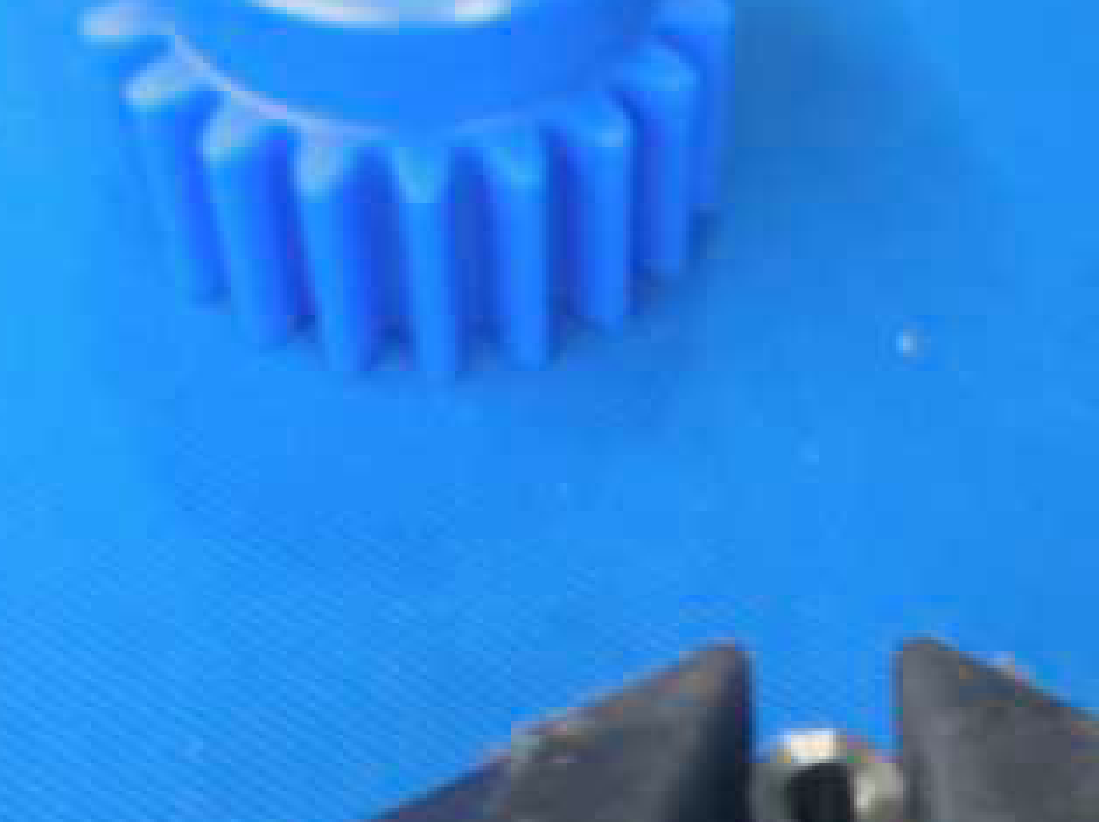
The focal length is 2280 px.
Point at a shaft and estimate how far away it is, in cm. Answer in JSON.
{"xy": [824, 802], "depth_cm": 15.6}
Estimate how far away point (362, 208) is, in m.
0.216
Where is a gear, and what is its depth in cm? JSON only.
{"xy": [393, 54], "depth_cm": 20.3}
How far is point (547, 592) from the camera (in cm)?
22.2
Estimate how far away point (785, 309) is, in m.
0.243
